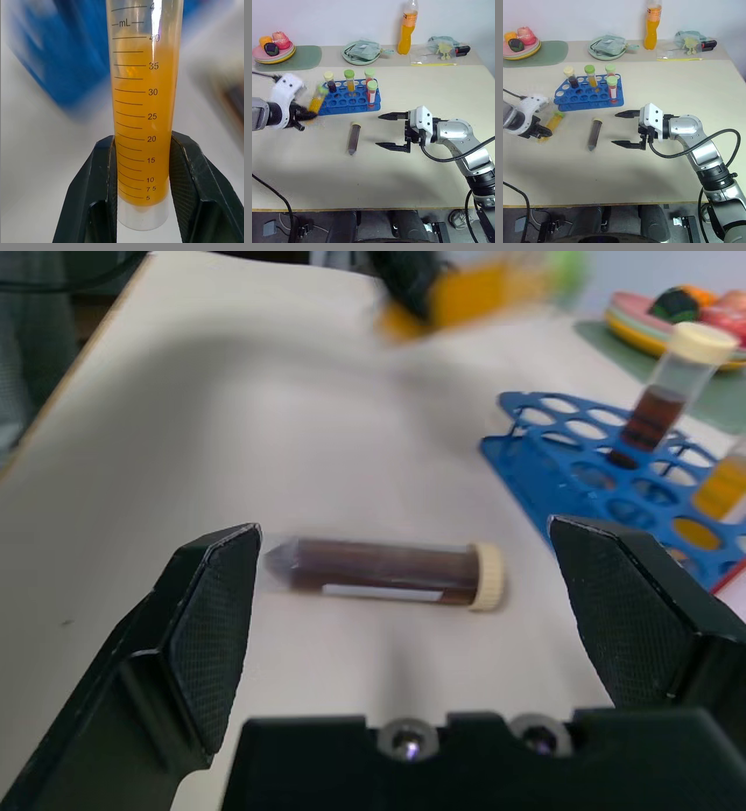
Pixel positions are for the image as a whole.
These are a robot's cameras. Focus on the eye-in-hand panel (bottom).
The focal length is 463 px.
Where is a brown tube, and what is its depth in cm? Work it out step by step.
Position in the image: (385, 572)
Edges: (383, 599), (386, 543)
Span in pixels = √((386 − 383)² + (599 − 543)²) = 56 px
Physical span ≈ 2.6 cm
Distance from the camera = focal length × physical span ÷ span in pixels = 463 × 2.6 ÷ 56 = 21.5 cm
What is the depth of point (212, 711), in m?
0.07
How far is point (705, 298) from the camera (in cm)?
59.8
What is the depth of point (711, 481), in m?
0.24
